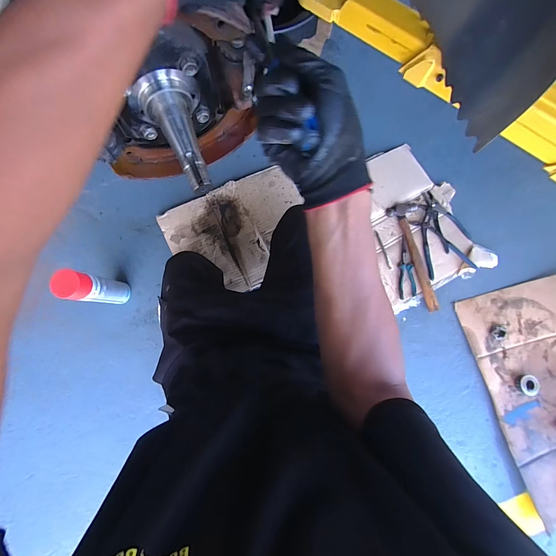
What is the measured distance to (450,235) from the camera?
93.9 cm

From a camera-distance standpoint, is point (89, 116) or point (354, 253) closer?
point (89, 116)

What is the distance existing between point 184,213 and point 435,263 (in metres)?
0.807

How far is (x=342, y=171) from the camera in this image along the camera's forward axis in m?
0.263

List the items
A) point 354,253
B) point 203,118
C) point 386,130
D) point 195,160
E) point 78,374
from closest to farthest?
point 354,253
point 195,160
point 203,118
point 78,374
point 386,130

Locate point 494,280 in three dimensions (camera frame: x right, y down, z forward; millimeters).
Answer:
(694, 10, 923)

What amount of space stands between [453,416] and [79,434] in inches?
41.63

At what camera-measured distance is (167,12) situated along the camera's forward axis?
0.195 m

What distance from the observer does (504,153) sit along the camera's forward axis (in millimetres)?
932

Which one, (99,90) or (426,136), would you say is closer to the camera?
(99,90)

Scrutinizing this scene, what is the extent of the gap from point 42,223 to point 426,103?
1100mm

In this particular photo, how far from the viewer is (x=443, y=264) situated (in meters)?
0.910

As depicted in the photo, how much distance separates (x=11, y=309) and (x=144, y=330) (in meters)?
0.749

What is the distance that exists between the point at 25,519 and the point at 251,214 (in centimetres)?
94.9

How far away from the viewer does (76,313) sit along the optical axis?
80.7 centimetres

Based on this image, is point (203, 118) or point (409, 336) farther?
point (409, 336)

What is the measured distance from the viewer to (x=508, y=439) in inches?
33.89

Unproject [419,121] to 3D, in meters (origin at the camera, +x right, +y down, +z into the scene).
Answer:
(0.472, -0.523, 0.963)

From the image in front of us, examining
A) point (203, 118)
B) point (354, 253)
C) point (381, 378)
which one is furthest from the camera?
point (203, 118)

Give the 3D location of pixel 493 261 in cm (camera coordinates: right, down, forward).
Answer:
(67.6, -5.3, 90.5)

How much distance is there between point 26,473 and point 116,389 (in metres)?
0.251

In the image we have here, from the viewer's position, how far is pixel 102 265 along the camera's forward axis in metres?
0.854

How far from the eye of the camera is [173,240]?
88.8cm
